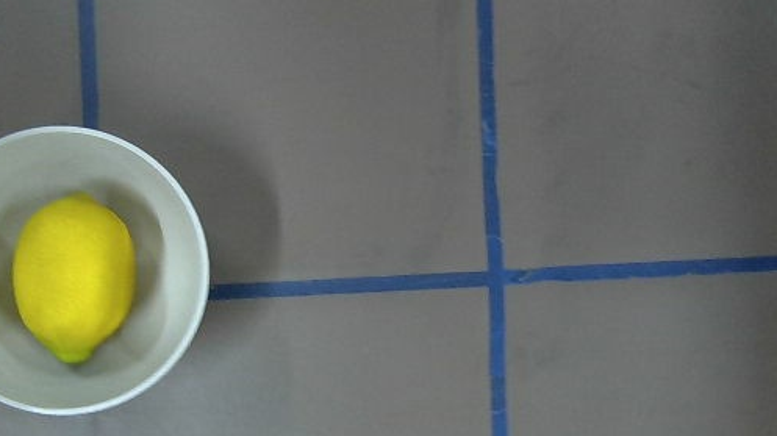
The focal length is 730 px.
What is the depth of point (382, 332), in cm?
45.3
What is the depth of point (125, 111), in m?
0.444
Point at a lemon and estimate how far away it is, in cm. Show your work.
Pixel: (72, 260)
Edges: (23, 323), (123, 223)
Apparent size = √((123 − 23)² + (323 − 223)²) = 141 px
Physical size ≈ 7.6 cm
Depth = focal length × physical size / apparent size = 730 × 7.6 / 141 = 39.3 cm
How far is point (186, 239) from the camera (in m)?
0.403
